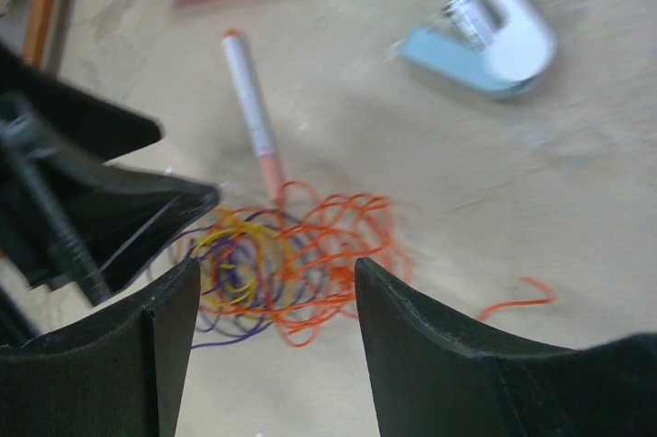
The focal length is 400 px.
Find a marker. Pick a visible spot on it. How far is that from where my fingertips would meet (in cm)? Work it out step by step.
Where the fingertips would meet: at (276, 265), depth ≈ 15.0 cm
Marker: at (234, 42), depth ≈ 27.2 cm
Forward = object depth − fingertip depth = 27.2 − 15.0 = 12.2 cm
Right of the fingertips ≈ -3.0 cm
Down from the fingertips ≈ -14.1 cm
Distance = √(forward² + right² + down²) = √(12.2² + (-3.0)² + (-14.1)²) = 18.9 cm
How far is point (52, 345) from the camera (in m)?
0.068
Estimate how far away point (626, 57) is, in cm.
18.2
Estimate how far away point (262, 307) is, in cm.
27.9
